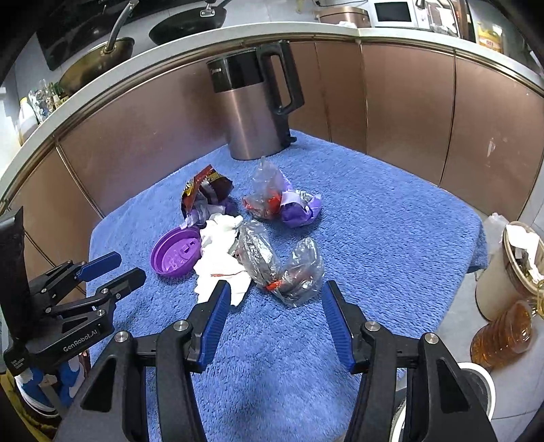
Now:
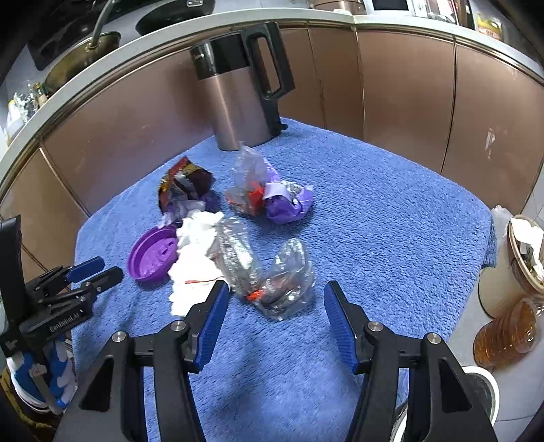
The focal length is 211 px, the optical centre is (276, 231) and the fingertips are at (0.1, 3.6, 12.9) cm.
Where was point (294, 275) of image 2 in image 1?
[308, 267]
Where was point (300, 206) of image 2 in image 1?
[311, 212]
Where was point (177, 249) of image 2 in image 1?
[201, 247]
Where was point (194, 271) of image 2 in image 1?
[218, 266]
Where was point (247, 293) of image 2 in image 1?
[267, 284]
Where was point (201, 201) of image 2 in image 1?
[221, 206]
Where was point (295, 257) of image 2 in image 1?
[309, 253]
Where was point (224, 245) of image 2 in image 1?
[247, 243]
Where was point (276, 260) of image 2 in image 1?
[293, 256]
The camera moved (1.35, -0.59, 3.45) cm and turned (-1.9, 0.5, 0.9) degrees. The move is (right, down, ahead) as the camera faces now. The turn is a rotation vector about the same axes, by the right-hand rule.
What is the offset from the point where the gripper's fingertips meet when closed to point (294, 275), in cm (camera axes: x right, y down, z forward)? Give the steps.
Match in image 1: (308, 267)
Lens distortion: small
Without the rotation = (308, 267) rotated by (1.9, -0.5, -0.9) degrees = (306, 259)
Parallax in y = 259 - 275 = -16 px
Pixels from centre = 259 - 231 = 28 px
Depth = (focal length × move down - pixels from centre × move ahead) / parallax = (211 × (-0.59) - 28 × 3.45) / (-16) = (-124.49 - 96.6) / (-16) = -221.09 / (-16) = 13.8 cm
Right of the camera = (x - centre x) × depth / focal length = (294 - 276) × 13.8 / 211 = 1.2 cm
Down from the camera = (y - centre y) × depth / focal length = (275 - 231) × 13.8 / 211 = 2.9 cm
Offset = (right, down, depth) - fingertips = (1.2, 2.9, 13.8) - (0.1, 3.6, 12.9) = (1.1, -0.7, 0.9) cm
Would the fingertips close on that exact spot? maybe
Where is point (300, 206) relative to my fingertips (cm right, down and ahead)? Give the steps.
Match in image 1: (311, 212)
Lens distortion: small
Without the rotation = (311, 212) rotated by (1.9, -0.5, -0.9) degrees = (309, 204)
Parallax in x = 309 - 300 = 9 px, too small to triangulate
Estimated depth ≈ 20.3 cm
Right of the camera = (x - centre x) × depth / focal length = (300 - 276) × 20.3 / 211 = 2.3 cm
Down from the camera = (y - centre y) × depth / focal length = (206 - 231) × 20.3 / 211 = -2.4 cm
Offset = (right, down, depth) - fingertips = (2.3, -2.4, 20.3) - (0.1, 3.6, 12.9) = (2.2, -6.0, 7.4) cm
Would the fingertips close on that exact spot? no
